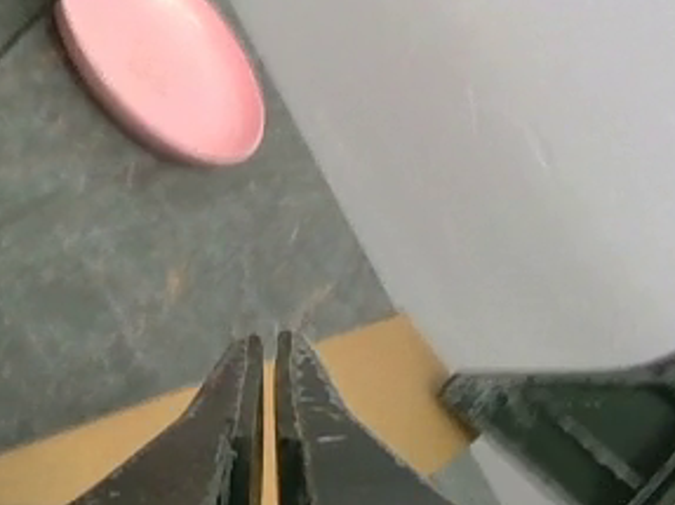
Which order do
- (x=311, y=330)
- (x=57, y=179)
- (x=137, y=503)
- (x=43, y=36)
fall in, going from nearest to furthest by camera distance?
(x=137, y=503), (x=57, y=179), (x=43, y=36), (x=311, y=330)

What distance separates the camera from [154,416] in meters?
0.24

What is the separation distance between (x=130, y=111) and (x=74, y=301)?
0.15m

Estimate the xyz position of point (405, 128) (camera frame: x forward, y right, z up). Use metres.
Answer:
(0.831, 0.060, 0.112)

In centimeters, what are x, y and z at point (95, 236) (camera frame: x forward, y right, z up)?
(54.6, -14.6, 1.0)

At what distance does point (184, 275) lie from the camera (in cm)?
59.6

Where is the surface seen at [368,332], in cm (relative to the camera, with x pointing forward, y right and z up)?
(36.8, 1.2, -3.2)

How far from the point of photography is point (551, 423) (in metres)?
0.36

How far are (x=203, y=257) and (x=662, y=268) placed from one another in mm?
372

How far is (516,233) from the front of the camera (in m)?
0.80

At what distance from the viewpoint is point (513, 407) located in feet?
1.19

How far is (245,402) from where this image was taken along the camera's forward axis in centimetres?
11.7

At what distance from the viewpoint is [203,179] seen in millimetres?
669

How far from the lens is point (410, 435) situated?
0.34 meters

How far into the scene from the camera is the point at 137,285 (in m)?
0.55

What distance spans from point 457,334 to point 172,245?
12.62 inches

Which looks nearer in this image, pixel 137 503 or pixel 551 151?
pixel 137 503

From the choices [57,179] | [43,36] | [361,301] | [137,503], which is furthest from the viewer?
[361,301]

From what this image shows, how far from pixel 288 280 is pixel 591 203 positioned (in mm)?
263

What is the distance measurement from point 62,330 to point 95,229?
83 millimetres

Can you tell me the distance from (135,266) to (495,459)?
15.58 inches

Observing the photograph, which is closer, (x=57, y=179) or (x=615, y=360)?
(x=57, y=179)

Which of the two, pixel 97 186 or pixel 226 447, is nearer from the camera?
pixel 226 447
